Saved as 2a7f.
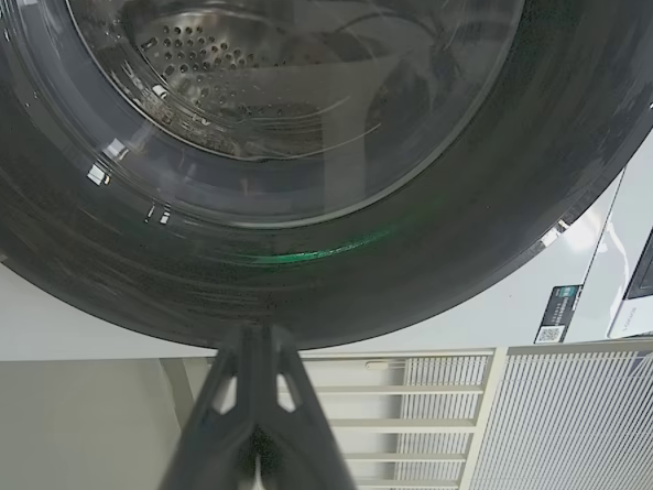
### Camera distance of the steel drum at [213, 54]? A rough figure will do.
roughly 379 mm

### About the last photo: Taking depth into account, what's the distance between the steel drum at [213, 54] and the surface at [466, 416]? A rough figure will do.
roughly 1792 mm

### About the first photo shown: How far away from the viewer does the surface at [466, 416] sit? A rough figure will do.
roughly 1909 mm

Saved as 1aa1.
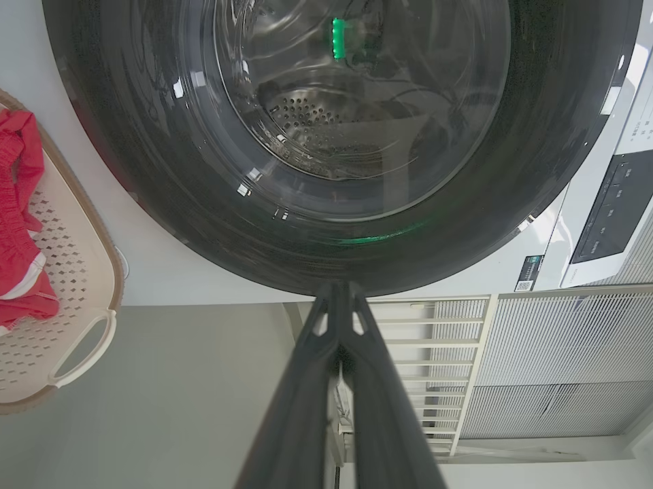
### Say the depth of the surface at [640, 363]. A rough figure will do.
roughly 1838 mm

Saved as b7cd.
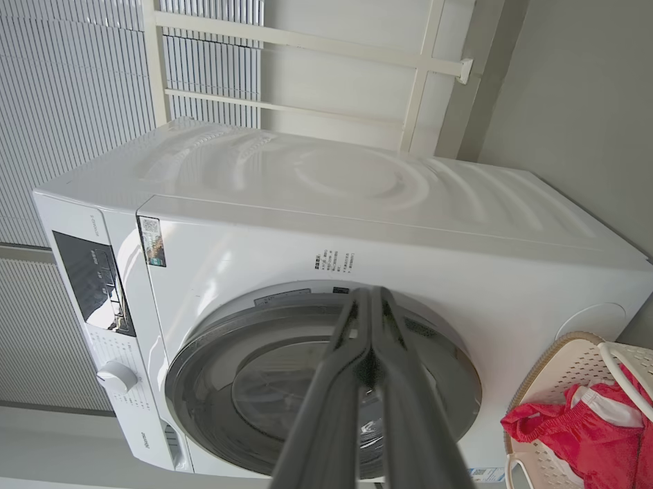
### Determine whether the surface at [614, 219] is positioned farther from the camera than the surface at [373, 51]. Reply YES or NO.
NO

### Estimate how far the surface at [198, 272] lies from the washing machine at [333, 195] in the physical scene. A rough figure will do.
roughly 211 mm

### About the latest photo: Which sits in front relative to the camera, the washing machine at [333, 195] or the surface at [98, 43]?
the washing machine at [333, 195]

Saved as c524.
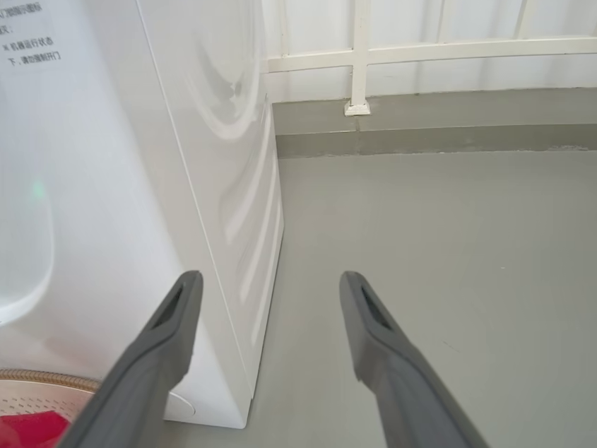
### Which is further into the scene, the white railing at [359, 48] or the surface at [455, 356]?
the white railing at [359, 48]

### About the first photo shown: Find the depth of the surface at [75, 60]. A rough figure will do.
roughly 356 mm

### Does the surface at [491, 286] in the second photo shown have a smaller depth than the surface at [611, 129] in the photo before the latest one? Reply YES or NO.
YES

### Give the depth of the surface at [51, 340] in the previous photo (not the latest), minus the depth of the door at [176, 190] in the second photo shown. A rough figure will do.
1532 mm

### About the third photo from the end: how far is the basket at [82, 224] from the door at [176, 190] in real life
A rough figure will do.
roughly 153 mm

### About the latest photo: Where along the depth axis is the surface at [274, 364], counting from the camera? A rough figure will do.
roughly 519 mm

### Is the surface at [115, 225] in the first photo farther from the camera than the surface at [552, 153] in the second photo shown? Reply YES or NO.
YES

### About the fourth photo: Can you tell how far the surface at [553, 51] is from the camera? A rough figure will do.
roughly 999 mm

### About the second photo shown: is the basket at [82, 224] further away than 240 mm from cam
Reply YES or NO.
YES

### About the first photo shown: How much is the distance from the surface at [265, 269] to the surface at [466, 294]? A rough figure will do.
roughly 150 mm

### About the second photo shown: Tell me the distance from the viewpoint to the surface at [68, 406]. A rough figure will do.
roughly 533 mm

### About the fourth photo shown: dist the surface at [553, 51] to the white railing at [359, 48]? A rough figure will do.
roughly 504 mm

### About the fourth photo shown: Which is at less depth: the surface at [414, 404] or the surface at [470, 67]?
the surface at [414, 404]

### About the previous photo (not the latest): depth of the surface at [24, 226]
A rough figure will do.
roughly 1618 mm

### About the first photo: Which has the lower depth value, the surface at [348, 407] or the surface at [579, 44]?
the surface at [579, 44]

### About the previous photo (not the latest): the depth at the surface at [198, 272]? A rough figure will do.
roughly 437 mm

